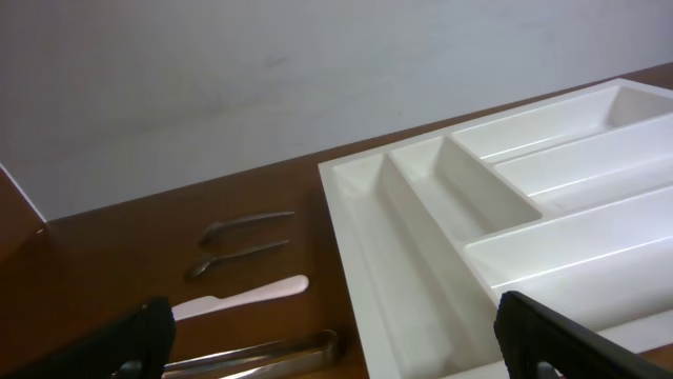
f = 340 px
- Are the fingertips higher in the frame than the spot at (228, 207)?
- No.
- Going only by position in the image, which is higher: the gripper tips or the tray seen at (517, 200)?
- The tray seen at (517, 200).
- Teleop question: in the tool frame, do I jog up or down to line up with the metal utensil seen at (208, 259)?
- Down.
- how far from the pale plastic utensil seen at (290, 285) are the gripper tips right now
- Approx. 25.9 centimetres.
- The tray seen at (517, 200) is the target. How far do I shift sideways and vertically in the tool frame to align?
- Right: 16.3 centimetres; down: 7.2 centimetres.
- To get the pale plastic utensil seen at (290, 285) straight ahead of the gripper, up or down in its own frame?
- Down.
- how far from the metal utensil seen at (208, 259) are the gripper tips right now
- Approx. 35.9 centimetres.
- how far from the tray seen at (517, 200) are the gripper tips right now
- Approx. 26.9 centimetres.
